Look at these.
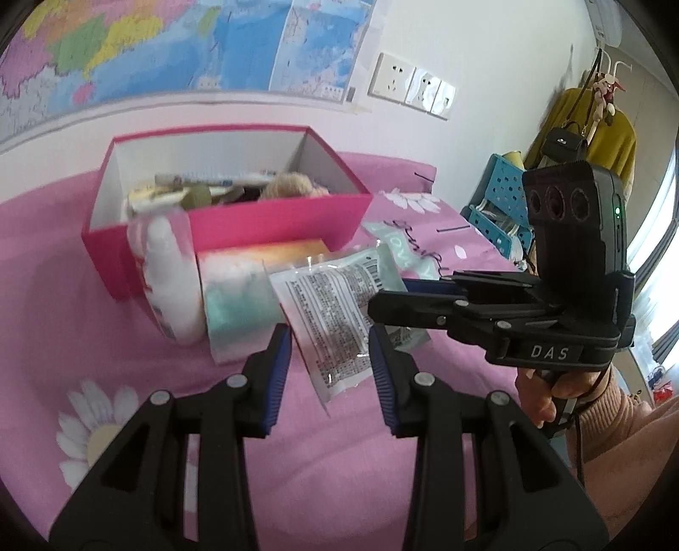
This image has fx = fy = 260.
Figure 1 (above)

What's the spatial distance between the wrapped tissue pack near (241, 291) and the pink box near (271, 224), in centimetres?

7.2cm

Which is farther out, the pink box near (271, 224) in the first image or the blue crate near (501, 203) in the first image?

the blue crate

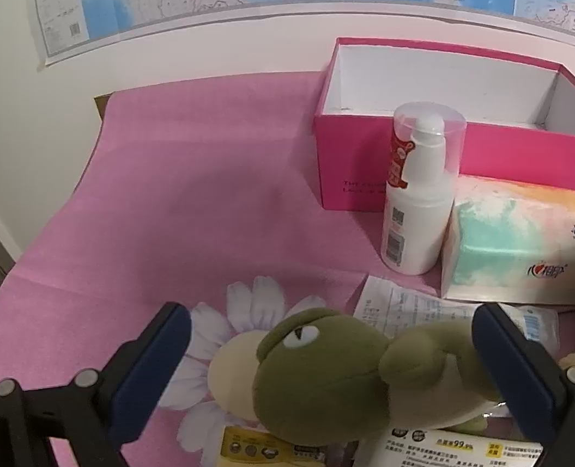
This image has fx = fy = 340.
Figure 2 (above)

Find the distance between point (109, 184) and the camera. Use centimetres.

36.3cm

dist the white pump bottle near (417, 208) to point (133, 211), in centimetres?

26.9cm

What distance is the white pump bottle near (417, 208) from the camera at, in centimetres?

18.8cm

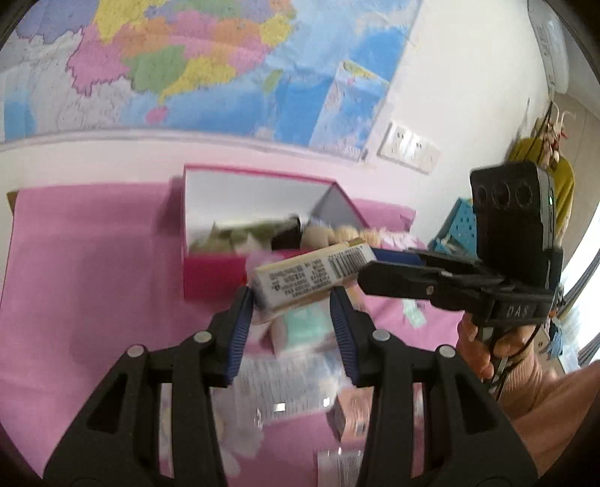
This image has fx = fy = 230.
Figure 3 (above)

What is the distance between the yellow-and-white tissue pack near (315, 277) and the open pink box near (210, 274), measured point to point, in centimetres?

15.6cm

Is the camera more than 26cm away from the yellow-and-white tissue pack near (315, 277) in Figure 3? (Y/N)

N

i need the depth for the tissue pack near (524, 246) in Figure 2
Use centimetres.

16.2cm

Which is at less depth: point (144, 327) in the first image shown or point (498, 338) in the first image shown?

point (498, 338) in the first image shown

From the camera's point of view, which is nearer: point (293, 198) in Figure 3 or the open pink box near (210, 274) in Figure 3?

the open pink box near (210, 274) in Figure 3

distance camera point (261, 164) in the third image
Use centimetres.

40.5cm

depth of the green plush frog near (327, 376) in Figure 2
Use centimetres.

12.5cm

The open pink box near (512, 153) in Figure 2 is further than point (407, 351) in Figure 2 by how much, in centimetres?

7.9cm

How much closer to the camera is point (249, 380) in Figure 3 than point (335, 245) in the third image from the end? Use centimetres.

11.1cm

